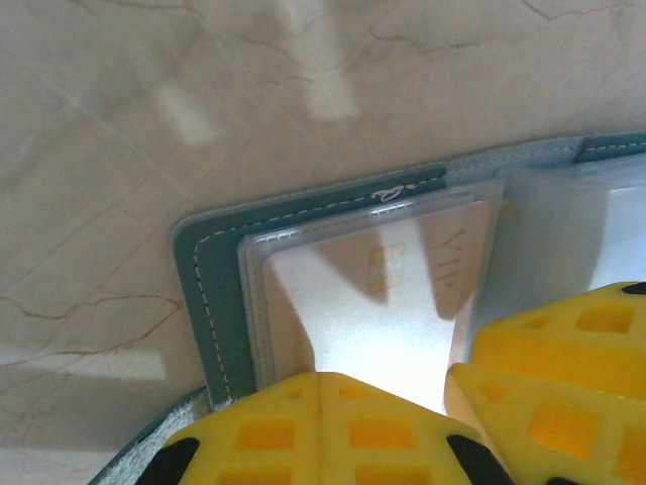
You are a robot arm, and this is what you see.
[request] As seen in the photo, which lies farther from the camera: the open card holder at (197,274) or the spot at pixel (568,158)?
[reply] the spot at pixel (568,158)
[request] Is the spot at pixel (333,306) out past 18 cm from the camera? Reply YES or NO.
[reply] NO
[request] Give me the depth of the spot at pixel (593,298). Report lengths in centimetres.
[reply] roughly 9.2 cm
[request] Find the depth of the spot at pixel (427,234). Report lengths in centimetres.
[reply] roughly 8.7 cm
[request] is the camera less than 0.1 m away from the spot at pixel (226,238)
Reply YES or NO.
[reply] YES
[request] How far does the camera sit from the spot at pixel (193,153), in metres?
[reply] roughly 0.065 m
